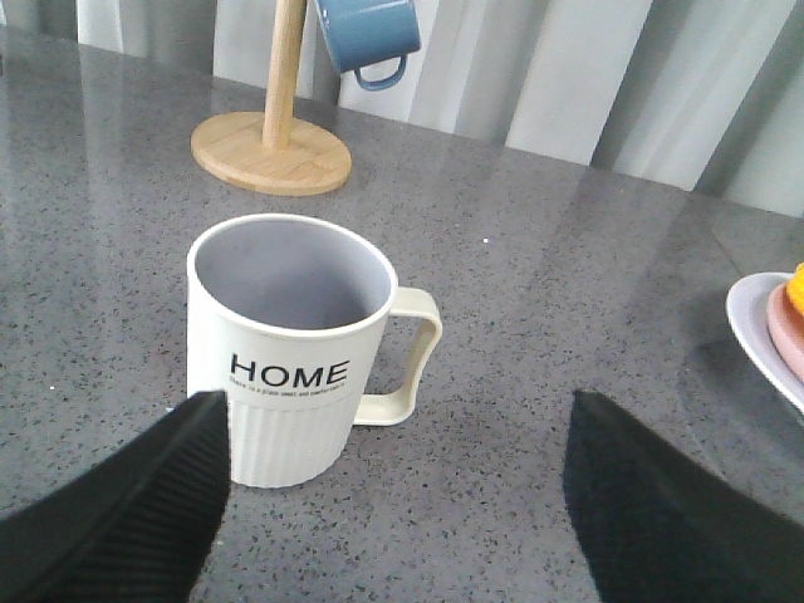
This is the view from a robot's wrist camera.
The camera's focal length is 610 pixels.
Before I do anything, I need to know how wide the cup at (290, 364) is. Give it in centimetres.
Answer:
10.3
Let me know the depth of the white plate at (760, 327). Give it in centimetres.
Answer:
41.6
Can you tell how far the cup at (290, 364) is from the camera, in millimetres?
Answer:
222
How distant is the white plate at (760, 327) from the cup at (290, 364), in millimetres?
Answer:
340
